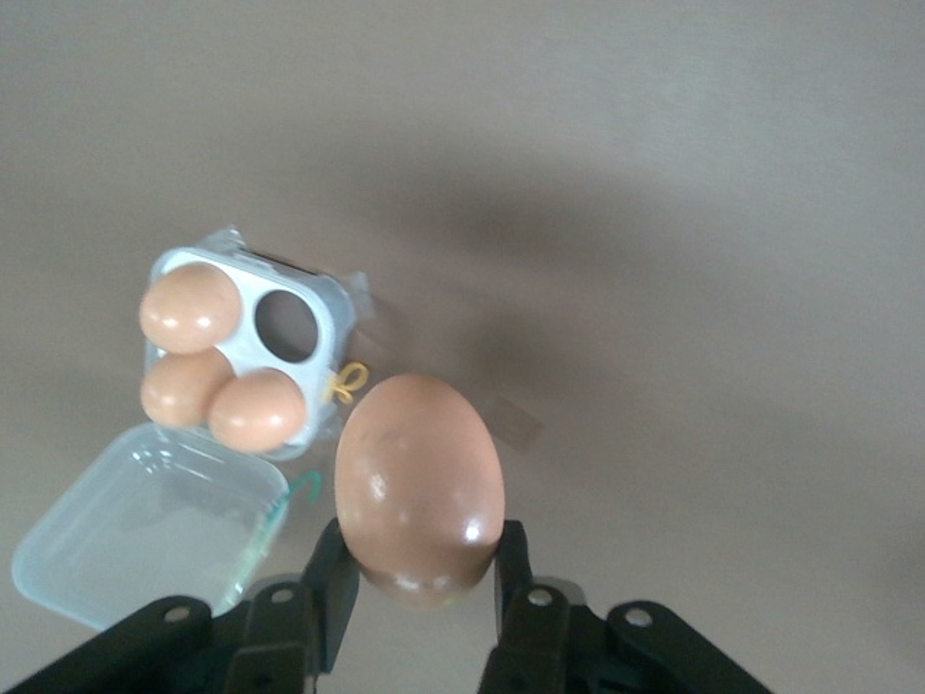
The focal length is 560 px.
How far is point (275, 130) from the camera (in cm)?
28.6
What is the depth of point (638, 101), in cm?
24.4
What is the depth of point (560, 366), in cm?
29.3
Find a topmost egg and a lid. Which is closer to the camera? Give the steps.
Topmost egg: at (191, 307), depth ≈ 26.8 cm
Lid: at (217, 524), depth ≈ 34.8 cm
Compare the depths: 26.8 < 34.8
Closer to the camera: topmost egg
